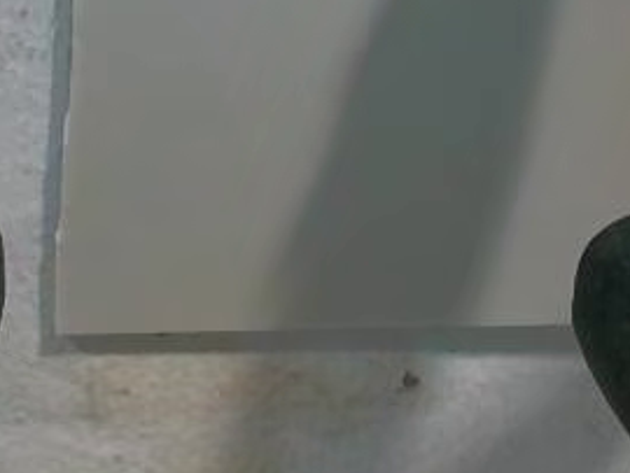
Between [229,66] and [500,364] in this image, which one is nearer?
[229,66]

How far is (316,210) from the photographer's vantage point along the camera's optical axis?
0.703ft

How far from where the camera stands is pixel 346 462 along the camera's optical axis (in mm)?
252

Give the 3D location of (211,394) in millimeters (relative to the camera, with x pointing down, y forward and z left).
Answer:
(38, 232, 26)

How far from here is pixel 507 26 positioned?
20.5 centimetres

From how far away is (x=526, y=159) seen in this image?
0.725 feet

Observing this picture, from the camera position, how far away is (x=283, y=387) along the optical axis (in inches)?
9.30

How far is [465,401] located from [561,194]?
61 mm

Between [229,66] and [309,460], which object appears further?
[309,460]

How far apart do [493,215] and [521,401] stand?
2.29 inches

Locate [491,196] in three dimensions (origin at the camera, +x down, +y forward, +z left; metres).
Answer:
(-0.010, 0.223, -0.040)

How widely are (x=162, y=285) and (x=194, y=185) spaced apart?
2.6cm

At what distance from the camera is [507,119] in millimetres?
215

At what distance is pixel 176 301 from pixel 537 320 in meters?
0.09

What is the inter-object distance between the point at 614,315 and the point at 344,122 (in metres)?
0.11

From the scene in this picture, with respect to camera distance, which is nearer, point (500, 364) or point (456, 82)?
point (456, 82)

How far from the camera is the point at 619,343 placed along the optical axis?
9.9 centimetres

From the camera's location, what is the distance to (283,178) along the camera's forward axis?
209 millimetres

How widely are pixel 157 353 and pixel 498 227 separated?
3.37 inches

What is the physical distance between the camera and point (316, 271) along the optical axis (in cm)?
22.2

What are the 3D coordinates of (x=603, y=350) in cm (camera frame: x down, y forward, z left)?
(1.2, 10.2, -3.0)
